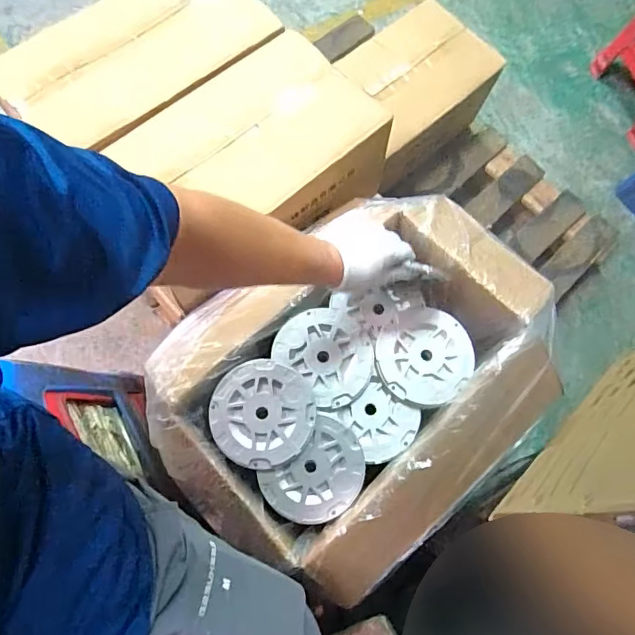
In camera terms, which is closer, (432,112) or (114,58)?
(114,58)

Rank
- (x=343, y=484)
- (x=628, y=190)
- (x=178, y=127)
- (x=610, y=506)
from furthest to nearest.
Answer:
(x=628, y=190) > (x=610, y=506) > (x=178, y=127) > (x=343, y=484)

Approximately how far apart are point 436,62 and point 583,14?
85.6 cm

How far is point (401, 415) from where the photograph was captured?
25.62 inches

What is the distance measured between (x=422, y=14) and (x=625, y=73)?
742 mm

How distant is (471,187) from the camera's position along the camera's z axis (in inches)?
50.21

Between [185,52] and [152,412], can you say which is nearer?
[152,412]

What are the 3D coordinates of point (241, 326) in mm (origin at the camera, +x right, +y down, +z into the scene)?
(-104, 12, 653)

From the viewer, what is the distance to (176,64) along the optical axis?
0.76m

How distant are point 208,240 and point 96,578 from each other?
0.956ft

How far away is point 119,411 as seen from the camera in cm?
80.3

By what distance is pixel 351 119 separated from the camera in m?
0.75

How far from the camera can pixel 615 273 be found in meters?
1.28

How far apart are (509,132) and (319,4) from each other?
2.470 ft

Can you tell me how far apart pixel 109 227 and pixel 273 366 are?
389 millimetres

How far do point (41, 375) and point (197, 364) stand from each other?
199 millimetres

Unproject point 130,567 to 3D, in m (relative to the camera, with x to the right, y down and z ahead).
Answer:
(-0.156, 0.208, 0.398)

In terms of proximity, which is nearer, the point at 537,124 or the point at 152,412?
the point at 152,412

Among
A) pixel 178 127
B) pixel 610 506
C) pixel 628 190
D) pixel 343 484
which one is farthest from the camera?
pixel 628 190

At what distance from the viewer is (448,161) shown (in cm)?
121.6

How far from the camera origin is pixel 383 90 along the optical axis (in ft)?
3.42

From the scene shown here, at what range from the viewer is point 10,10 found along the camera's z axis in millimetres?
1617

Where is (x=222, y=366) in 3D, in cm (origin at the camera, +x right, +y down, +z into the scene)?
(-12.5, 6.5, 63.0)
